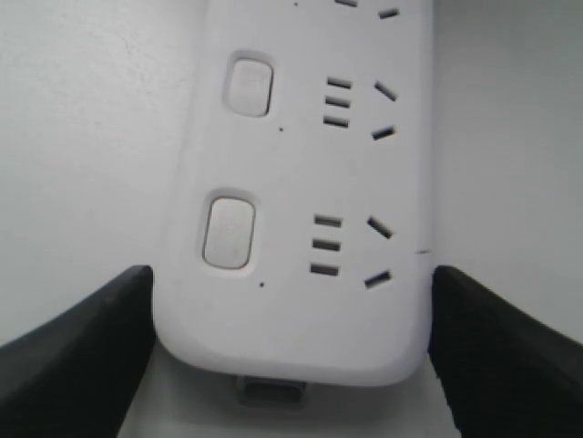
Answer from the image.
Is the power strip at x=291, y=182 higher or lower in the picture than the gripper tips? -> higher
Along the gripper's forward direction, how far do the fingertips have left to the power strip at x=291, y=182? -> about 0.010 meters
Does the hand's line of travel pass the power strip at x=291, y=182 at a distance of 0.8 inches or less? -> no
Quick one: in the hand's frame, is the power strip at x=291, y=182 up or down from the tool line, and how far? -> 0.035 meters up
